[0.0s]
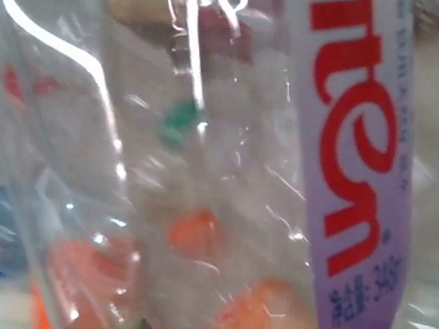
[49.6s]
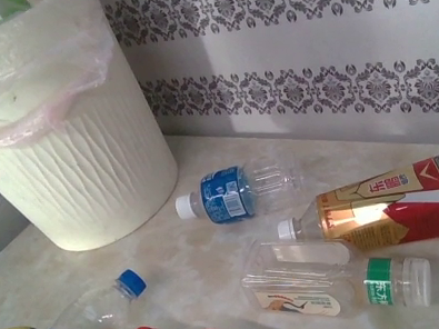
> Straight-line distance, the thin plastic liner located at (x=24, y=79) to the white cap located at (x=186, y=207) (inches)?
approx. 8.9 inches
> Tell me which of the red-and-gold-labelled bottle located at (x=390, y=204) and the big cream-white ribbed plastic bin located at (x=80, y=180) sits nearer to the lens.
the red-and-gold-labelled bottle
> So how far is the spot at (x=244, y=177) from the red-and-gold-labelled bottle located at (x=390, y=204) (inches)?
approx. 7.4 inches
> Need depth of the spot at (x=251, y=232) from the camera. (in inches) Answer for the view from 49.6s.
approx. 20.5 inches
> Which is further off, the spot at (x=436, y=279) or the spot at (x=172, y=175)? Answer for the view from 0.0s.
the spot at (x=172, y=175)
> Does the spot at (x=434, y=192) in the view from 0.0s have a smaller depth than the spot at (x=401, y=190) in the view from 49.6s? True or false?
true
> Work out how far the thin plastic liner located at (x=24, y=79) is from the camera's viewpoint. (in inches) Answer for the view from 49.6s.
approx. 18.3 inches
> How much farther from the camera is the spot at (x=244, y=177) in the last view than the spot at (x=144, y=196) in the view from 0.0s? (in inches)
7.6 inches
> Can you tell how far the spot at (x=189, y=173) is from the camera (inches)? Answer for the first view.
approx. 12.8 inches
